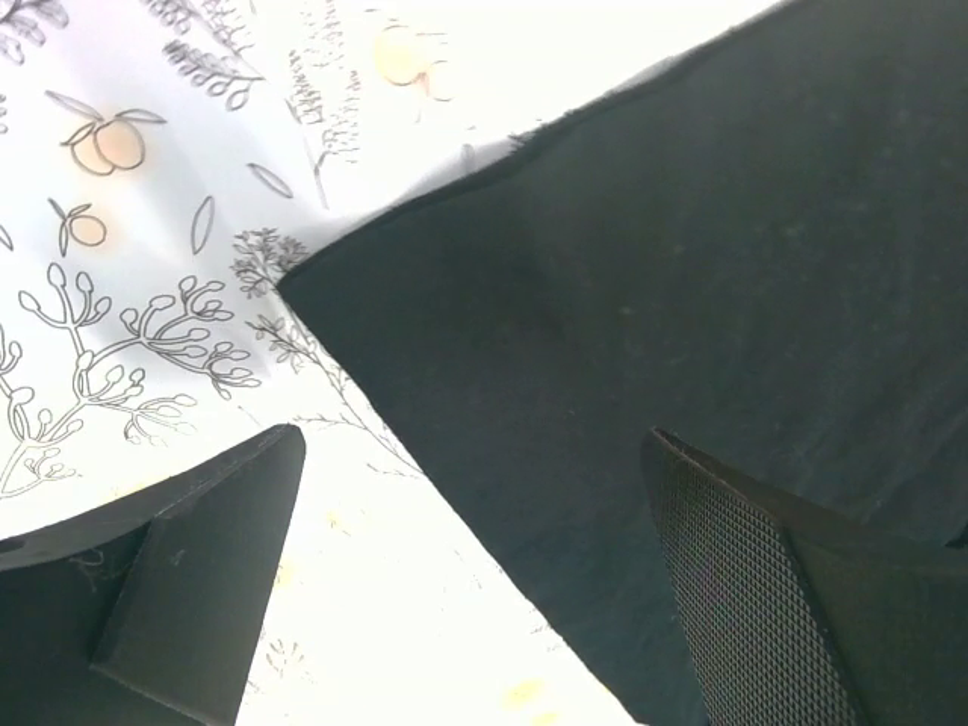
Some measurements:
Operator: What's the horizontal offset of the black cloth at (720,257) from the tool tip in this view (inches)? No need to be exact. Tell me briefly.
Robot: Approximately 3 in to the right.
Operator: What is the distance between the camera and the black cloth at (720,257) (inches)? No need to be exact. Tell me briefly.
Robot: Approximately 7 in.
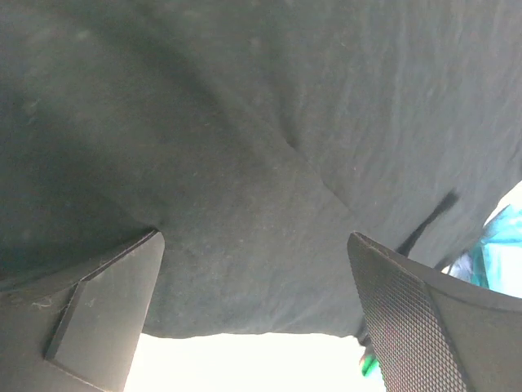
Operator: What is the distance between the camera and the black cloth at (258,130) (inches)? No need to be exact. Tell me briefly.
Robot: Approximately 6 in.
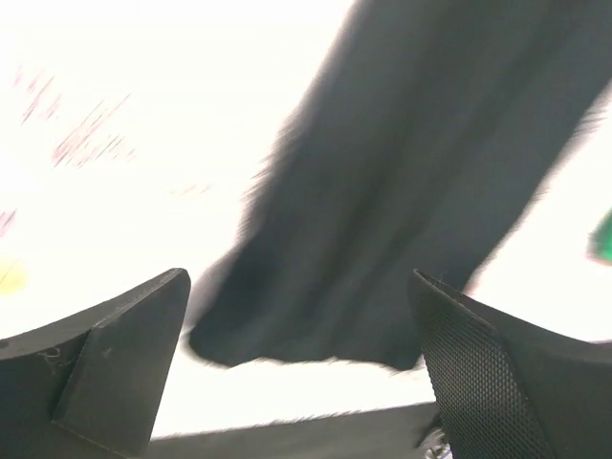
Operator: What is the distance between the camera and the black cloth at (432,124) (inches)? No need to be exact. Tell me briefly.
Robot: Approximately 9 in.
